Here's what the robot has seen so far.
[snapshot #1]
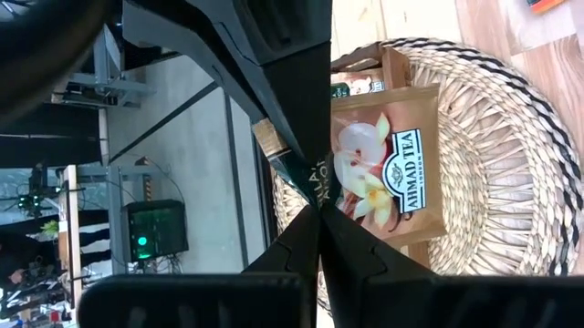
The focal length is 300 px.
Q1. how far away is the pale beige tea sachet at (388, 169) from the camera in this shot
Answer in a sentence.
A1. From the viewpoint of this photo, the pale beige tea sachet at (388, 169) is 0.11 m away.

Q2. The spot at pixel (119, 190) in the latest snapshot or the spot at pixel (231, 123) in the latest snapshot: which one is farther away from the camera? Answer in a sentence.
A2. Comparing how far the spot at pixel (119, 190) in the latest snapshot and the spot at pixel (231, 123) in the latest snapshot are from the camera, the farther is the spot at pixel (119, 190) in the latest snapshot.

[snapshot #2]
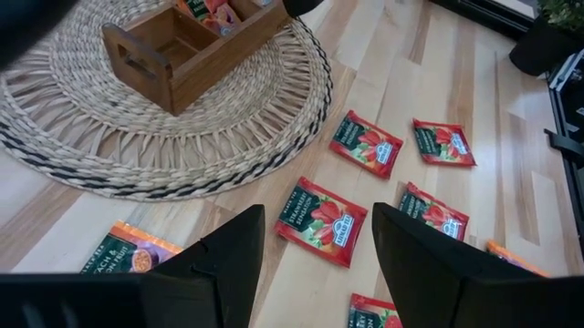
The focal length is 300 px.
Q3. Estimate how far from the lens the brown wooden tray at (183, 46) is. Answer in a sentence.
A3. The camera's distance to the brown wooden tray at (183, 46) comes out to 0.34 m.

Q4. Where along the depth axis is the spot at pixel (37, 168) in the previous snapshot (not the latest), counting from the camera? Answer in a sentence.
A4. The camera's distance to the spot at pixel (37, 168) in the previous snapshot (not the latest) comes out to 2.46 m.

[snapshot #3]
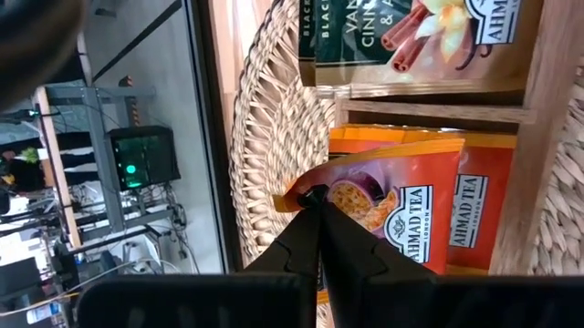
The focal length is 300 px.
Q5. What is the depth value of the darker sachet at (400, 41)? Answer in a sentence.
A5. The darker sachet at (400, 41) lies at roughly 0.10 m from the camera.

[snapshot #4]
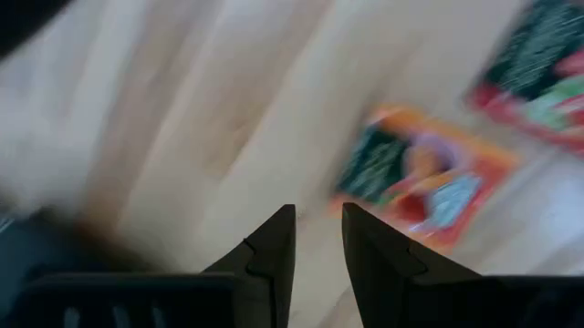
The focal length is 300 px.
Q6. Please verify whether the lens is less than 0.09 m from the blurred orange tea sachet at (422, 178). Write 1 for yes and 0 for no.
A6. 0

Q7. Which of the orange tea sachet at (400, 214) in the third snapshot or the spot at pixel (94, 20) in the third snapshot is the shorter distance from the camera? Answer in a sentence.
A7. For the orange tea sachet at (400, 214) in the third snapshot versus the spot at pixel (94, 20) in the third snapshot, closer to the camera is the orange tea sachet at (400, 214) in the third snapshot.

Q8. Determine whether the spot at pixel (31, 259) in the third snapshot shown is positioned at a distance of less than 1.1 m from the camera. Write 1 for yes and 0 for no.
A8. 0

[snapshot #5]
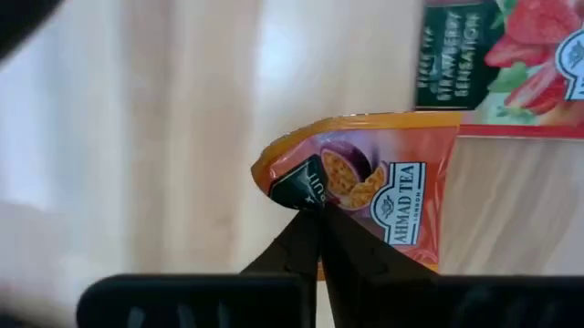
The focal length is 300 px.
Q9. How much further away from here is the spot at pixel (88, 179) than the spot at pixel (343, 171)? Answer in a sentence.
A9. From the camera, the spot at pixel (88, 179) is more distant than the spot at pixel (343, 171) by 0.09 m.

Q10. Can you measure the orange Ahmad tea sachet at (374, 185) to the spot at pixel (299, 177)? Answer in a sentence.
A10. In the real scene, the orange Ahmad tea sachet at (374, 185) and the spot at pixel (299, 177) are separated by 0.03 m, point to point.

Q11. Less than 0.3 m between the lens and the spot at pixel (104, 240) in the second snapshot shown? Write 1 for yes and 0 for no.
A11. 1

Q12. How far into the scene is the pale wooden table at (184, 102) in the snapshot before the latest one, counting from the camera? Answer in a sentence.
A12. From where the picture was taken, the pale wooden table at (184, 102) in the snapshot before the latest one is about 0.16 m away.

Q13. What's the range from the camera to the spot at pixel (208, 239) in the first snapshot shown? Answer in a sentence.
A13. The spot at pixel (208, 239) in the first snapshot shown has a depth from the camera of 2.32 m.

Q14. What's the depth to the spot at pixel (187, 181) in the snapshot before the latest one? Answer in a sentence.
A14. The z-distance from the camera to the spot at pixel (187, 181) in the snapshot before the latest one is 0.17 m.

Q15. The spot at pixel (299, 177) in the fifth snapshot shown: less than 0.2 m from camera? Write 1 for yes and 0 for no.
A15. 1

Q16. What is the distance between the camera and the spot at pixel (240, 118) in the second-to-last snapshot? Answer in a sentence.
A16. The picture puts the spot at pixel (240, 118) in the second-to-last snapshot at a depth of 0.16 m.

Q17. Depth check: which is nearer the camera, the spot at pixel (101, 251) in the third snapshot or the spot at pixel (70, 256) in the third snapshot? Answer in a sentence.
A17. When the spot at pixel (101, 251) in the third snapshot and the spot at pixel (70, 256) in the third snapshot are compared by distance to the camera, the closer is the spot at pixel (70, 256) in the third snapshot.

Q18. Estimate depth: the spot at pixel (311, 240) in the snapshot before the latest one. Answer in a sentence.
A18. The picture puts the spot at pixel (311, 240) in the snapshot before the latest one at a depth of 0.18 m.

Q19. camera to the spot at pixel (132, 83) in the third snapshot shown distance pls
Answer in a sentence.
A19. The spot at pixel (132, 83) in the third snapshot shown appears at a camera distance of 2.86 m.

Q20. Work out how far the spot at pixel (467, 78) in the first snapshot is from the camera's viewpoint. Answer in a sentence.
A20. From where the picture was taken, the spot at pixel (467, 78) in the first snapshot is about 0.29 m away.

